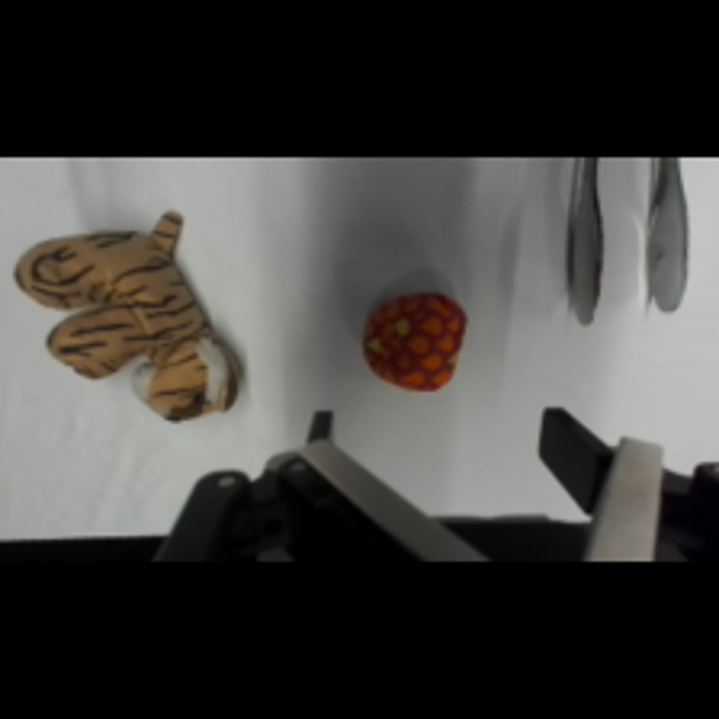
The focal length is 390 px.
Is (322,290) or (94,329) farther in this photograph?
(322,290)

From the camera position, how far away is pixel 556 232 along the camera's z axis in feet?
0.886

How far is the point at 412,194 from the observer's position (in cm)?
26.0

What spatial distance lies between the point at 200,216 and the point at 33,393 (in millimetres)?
190

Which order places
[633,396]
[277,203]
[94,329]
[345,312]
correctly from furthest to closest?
[633,396] → [345,312] → [277,203] → [94,329]

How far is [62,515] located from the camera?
331mm

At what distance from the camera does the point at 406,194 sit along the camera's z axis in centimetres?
26.0

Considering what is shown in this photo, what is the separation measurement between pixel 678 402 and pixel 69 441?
0.488 meters

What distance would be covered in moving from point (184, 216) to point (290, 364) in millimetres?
123

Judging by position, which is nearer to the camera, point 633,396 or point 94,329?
point 94,329

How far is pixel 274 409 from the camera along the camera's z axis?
0.306 meters

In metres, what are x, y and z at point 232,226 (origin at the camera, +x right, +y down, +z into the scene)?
(-0.087, -0.094, 0.263)

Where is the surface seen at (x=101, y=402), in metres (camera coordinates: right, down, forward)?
(-0.201, 0.030, 0.300)

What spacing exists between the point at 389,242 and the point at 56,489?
1.105ft

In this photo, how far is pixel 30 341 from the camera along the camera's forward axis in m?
0.283

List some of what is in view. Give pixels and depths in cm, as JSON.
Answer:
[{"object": "tiger-striped tan soft toy", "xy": [129, 316], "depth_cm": 21.9}, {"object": "red ball", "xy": [415, 341], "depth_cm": 24.1}]

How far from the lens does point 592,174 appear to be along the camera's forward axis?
0.802 ft

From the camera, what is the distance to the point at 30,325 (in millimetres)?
280
